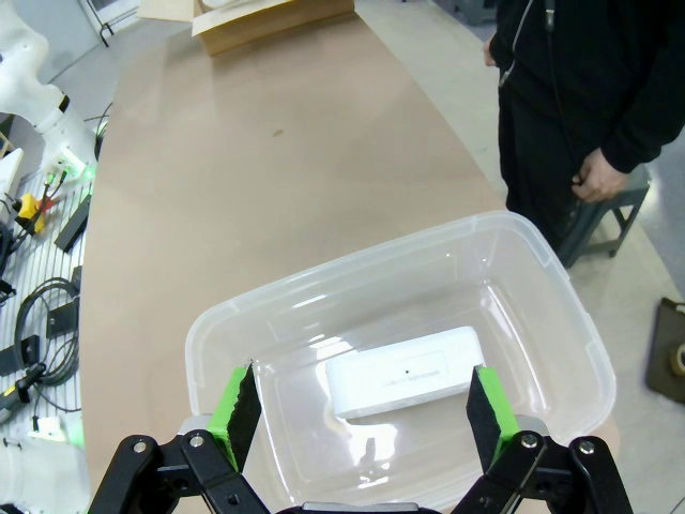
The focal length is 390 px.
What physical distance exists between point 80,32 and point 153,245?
4.30 meters

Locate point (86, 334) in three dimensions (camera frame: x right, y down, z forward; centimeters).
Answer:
(-35.6, 9.3, 45.3)

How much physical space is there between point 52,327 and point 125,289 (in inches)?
13.50

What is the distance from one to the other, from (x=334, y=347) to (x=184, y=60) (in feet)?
2.47

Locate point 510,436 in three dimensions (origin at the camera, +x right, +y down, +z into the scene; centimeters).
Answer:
(4.5, 4.6, 9.2)

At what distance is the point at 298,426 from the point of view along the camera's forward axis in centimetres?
36.5

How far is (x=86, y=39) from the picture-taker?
3022mm

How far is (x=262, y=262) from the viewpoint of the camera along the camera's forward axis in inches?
18.15

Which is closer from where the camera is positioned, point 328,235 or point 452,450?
point 452,450

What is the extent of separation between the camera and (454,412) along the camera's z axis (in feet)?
1.15

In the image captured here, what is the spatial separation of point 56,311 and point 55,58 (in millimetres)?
4135

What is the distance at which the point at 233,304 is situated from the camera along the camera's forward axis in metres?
0.33

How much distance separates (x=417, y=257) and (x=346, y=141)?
264mm

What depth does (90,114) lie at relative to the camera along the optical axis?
94.23 inches

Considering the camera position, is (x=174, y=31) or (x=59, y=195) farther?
(x=174, y=31)

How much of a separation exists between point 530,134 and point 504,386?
0.48 metres

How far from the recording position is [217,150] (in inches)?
22.58

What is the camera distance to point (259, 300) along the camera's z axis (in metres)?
0.33

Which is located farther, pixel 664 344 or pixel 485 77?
pixel 485 77

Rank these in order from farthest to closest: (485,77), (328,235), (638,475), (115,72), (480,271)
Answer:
(115,72) > (485,77) > (638,475) > (328,235) > (480,271)

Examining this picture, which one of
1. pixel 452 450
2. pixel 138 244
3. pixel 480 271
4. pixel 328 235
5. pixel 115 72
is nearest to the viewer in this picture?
pixel 452 450

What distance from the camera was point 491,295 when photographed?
0.40m

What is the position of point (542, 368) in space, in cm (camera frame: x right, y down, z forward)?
(20.0, 10.2, 34.6)
